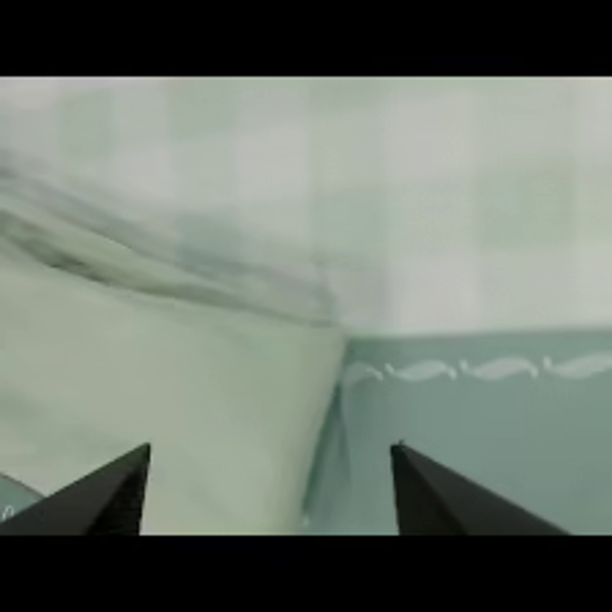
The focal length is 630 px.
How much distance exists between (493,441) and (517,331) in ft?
0.178

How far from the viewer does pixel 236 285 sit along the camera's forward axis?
0.363m

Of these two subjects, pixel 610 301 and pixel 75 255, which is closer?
pixel 610 301

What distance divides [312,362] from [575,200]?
14.8cm

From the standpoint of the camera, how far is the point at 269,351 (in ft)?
1.147

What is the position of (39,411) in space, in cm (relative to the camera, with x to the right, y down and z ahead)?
(-14.5, 4.6, 40.3)

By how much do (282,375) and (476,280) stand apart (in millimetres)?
115

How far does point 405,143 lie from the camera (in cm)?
31.0

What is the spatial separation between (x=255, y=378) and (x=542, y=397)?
0.148m

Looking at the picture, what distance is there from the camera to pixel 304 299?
343 millimetres

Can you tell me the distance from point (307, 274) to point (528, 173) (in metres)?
0.118

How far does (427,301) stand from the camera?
1.022 ft

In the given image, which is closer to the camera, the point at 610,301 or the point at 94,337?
the point at 610,301

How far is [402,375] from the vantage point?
32.2 cm

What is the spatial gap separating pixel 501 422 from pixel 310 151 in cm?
16.9

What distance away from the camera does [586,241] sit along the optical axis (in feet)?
0.906

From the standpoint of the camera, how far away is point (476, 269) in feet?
0.983

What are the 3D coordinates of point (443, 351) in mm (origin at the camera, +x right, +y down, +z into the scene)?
(88, 5, 310)

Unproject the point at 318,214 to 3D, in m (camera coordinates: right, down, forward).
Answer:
(0.028, -0.067, 0.334)

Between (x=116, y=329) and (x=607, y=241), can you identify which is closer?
(x=607, y=241)

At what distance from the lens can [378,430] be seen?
13.10 inches
